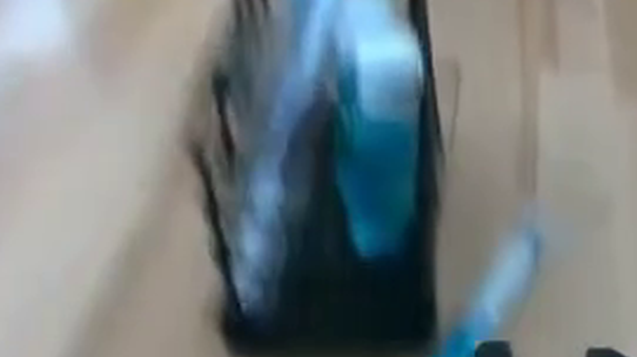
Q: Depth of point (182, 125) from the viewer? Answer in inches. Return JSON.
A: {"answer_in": 17.6}
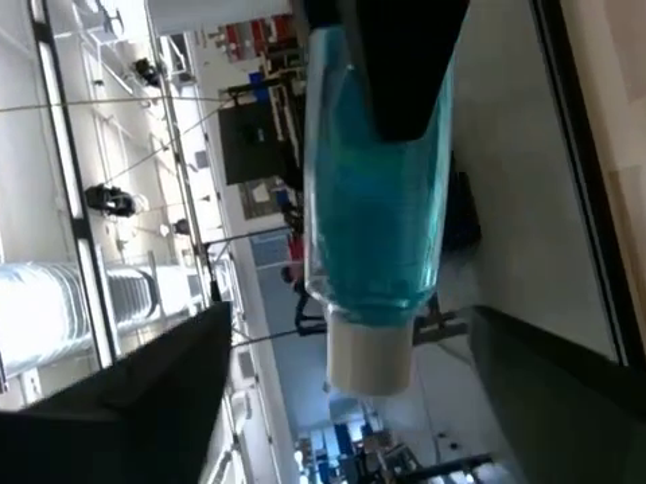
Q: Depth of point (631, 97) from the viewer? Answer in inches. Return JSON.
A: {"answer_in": 15.1}
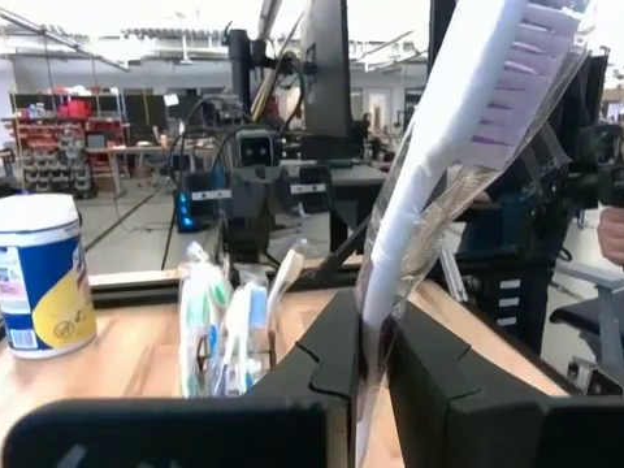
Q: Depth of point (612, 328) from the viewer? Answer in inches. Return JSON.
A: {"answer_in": 55.9}
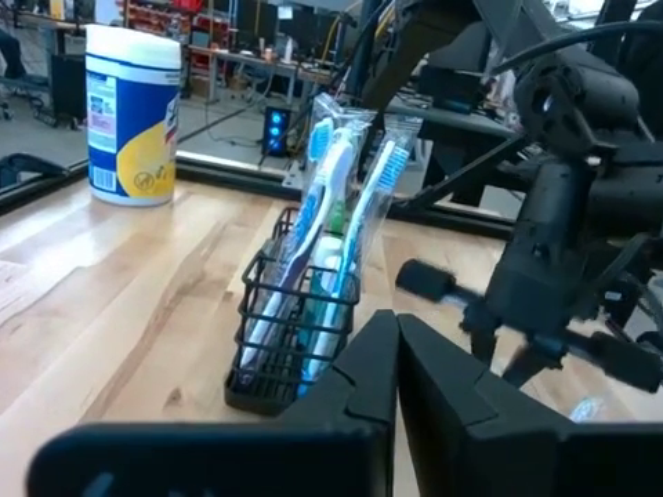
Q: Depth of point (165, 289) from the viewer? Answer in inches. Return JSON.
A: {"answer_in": 18.1}
